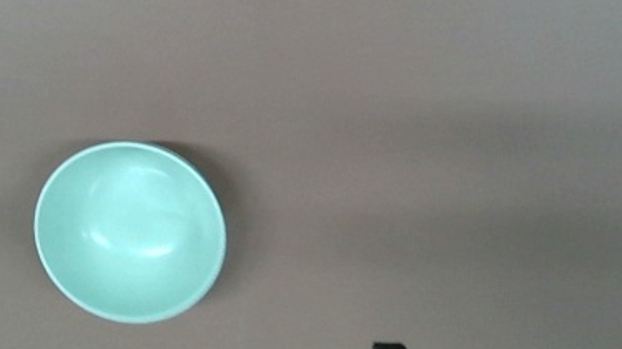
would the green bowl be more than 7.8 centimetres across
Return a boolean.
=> True
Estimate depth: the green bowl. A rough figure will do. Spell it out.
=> Fifty centimetres.
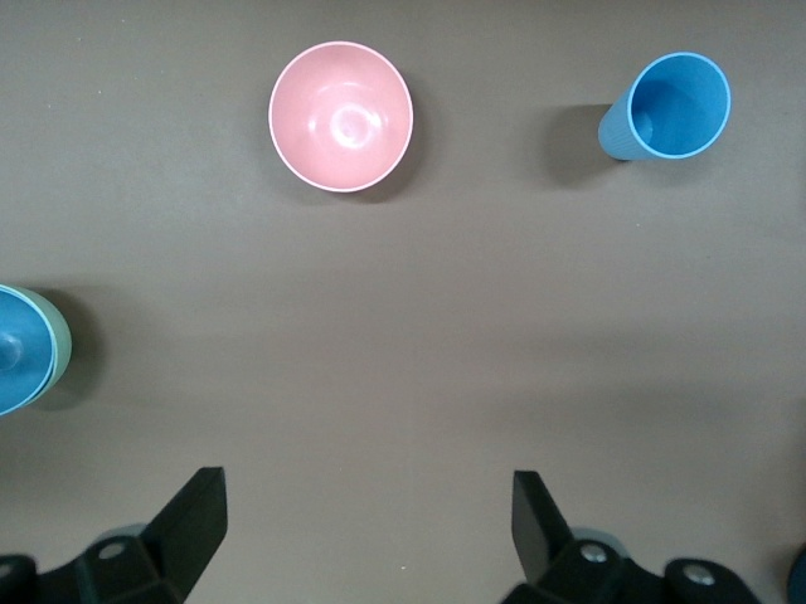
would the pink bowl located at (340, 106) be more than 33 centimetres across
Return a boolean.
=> False
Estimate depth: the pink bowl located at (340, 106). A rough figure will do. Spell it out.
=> Forty-nine centimetres.
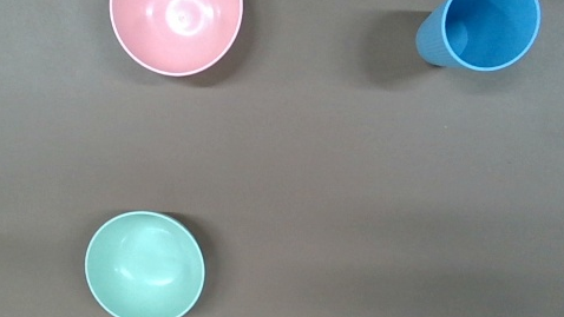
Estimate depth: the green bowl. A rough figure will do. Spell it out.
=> Fifty-six centimetres.
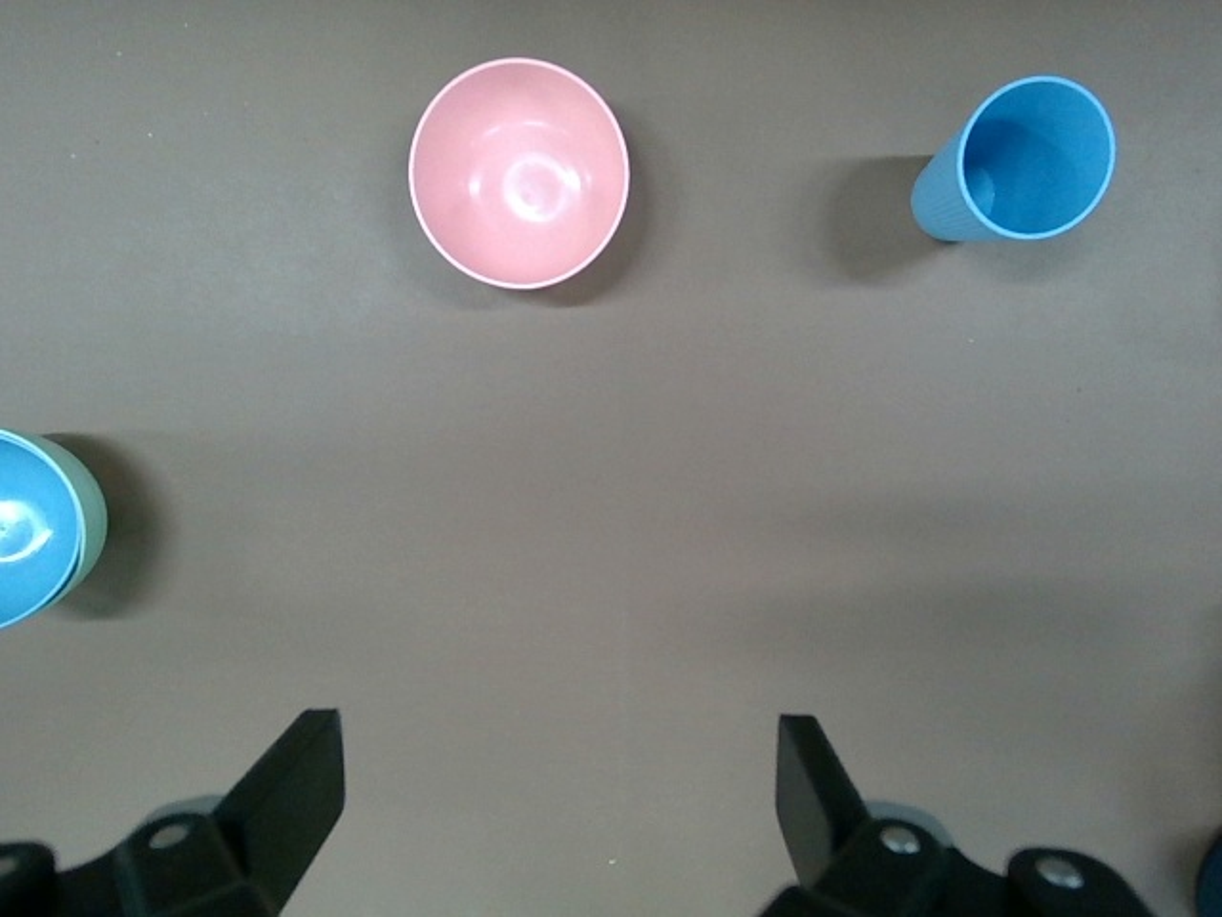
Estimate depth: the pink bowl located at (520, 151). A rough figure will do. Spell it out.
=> Forty-eight centimetres.
